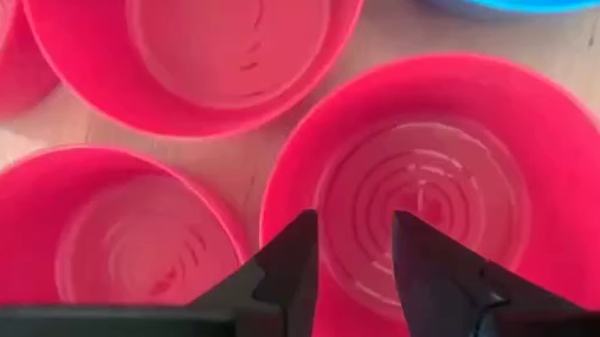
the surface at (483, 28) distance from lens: 17.5 cm.
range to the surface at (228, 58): 18.7 cm.
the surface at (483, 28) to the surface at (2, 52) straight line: 20.2 cm.
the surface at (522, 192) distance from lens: 17.1 cm.
